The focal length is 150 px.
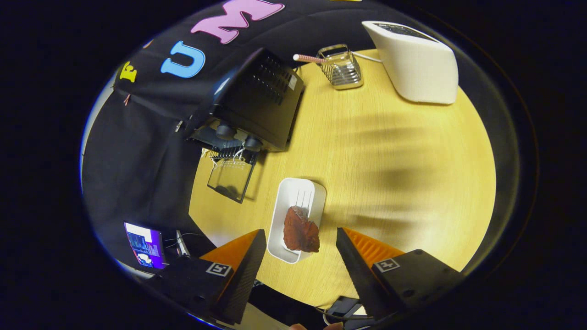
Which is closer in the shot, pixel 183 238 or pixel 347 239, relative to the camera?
pixel 347 239

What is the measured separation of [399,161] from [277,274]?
0.365 metres

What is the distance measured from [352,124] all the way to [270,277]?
0.437 metres

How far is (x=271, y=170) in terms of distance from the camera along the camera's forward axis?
0.359 metres

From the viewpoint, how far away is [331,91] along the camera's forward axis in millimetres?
318

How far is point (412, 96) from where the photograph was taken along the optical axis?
6.75 inches

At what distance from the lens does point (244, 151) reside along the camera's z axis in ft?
1.096

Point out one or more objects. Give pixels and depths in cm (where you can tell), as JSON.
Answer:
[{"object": "black toaster oven", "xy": [257, 98], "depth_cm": 24.4}, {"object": "food", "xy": [300, 229]}, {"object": "long white dish", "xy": [292, 192], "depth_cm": 28.8}]

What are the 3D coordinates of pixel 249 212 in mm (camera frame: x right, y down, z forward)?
(-127, 125, 365)

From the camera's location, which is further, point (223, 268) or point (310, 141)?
point (310, 141)

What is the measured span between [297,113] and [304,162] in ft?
0.523

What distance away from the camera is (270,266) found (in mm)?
286

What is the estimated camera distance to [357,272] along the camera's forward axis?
69mm

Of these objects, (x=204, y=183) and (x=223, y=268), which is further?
(x=204, y=183)

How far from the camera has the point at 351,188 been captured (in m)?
0.234

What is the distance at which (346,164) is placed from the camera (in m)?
0.250

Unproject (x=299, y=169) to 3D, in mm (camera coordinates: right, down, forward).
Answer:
(2, -3, 309)

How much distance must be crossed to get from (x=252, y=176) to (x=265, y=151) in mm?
83
